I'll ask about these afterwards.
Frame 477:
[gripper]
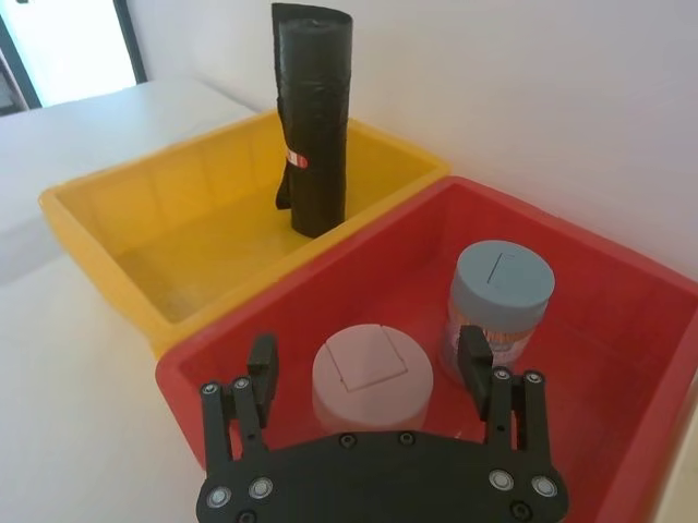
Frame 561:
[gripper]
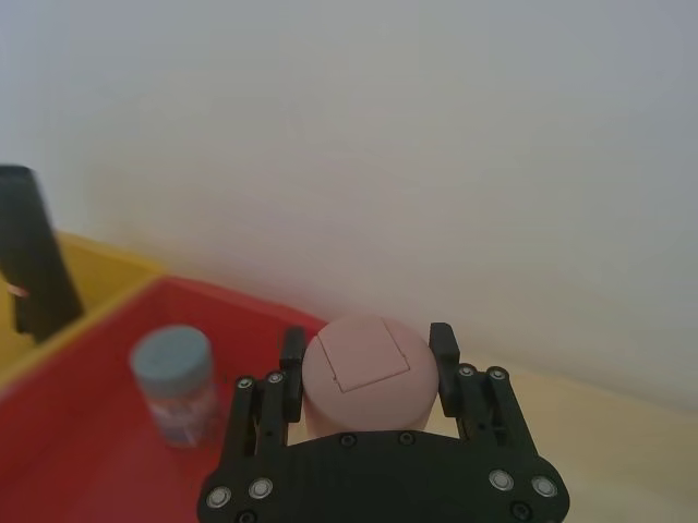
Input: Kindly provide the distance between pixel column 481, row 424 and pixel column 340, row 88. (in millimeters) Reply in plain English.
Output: Estimated: 220 millimeters.
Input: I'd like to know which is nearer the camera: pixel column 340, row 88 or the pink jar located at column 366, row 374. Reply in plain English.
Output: That's the pink jar located at column 366, row 374.
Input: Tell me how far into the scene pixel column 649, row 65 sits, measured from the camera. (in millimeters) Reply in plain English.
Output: I'd say 204 millimeters.
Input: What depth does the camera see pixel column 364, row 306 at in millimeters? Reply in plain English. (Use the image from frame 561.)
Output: Roughly 365 millimeters from the viewpoint.
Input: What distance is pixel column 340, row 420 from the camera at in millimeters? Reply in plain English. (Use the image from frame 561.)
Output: It's about 143 millimeters away.
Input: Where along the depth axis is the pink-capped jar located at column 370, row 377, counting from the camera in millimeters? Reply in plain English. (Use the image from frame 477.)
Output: Its depth is about 170 millimeters.
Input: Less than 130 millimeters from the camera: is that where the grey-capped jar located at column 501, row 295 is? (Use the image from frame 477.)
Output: no
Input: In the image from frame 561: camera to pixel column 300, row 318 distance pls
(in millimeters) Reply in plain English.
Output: Estimated at 335 millimeters.
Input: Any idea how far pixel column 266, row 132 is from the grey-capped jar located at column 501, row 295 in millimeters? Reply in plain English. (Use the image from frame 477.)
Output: 272 millimeters
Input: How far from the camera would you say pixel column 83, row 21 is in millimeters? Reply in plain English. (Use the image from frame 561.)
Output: I'd say 334 millimeters.
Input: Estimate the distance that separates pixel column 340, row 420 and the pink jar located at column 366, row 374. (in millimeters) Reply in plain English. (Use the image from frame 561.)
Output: Best guess: 18 millimeters.
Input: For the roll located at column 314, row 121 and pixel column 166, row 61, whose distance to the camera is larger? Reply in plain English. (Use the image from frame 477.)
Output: My answer is pixel column 166, row 61.
